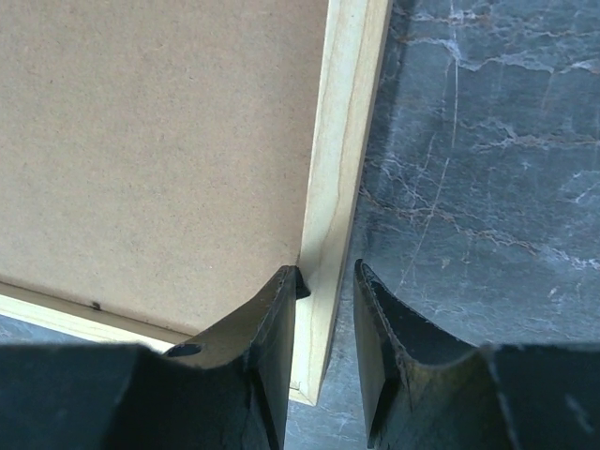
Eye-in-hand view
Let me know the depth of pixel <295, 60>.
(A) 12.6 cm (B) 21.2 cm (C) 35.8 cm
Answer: A
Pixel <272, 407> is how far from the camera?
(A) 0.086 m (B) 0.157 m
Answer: A
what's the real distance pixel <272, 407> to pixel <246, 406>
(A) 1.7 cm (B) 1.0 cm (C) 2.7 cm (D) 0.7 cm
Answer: C
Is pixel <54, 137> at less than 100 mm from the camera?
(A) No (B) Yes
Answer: A
